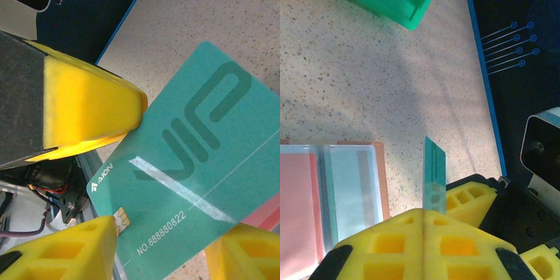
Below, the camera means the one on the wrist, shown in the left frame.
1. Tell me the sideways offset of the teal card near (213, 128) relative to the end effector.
Right: 1.8 cm
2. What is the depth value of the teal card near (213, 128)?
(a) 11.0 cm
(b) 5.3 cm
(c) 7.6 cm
(c) 7.6 cm
